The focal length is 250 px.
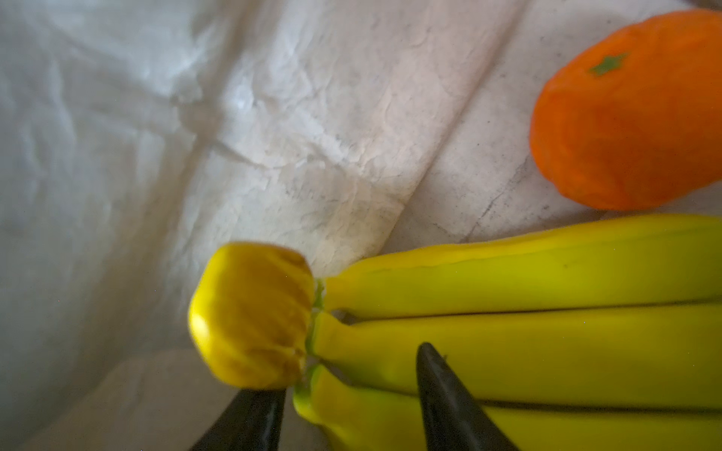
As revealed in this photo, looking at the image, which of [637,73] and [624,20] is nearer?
[637,73]

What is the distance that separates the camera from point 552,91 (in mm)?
103

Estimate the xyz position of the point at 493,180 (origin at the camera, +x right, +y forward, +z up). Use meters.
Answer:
(0.079, 0.139, 0.018)

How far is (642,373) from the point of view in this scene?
7.9 centimetres

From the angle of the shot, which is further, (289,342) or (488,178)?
(488,178)

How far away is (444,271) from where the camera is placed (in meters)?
0.116

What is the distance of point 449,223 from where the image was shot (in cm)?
14.5

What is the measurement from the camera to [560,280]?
0.315ft

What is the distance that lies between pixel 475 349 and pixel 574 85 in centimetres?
10.3

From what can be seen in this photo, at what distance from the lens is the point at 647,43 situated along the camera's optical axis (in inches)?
3.47

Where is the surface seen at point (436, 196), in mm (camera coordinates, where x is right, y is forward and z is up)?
(50, 148, 10)

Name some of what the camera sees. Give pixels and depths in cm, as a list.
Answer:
- round orange toy fruit (625, 117): 8.9 cm

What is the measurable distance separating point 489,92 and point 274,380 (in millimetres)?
164

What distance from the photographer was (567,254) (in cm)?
9.7

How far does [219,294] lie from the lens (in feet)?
0.231

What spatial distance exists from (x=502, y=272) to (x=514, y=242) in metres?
0.015

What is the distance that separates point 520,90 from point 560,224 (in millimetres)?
71

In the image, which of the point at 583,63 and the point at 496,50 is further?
the point at 496,50
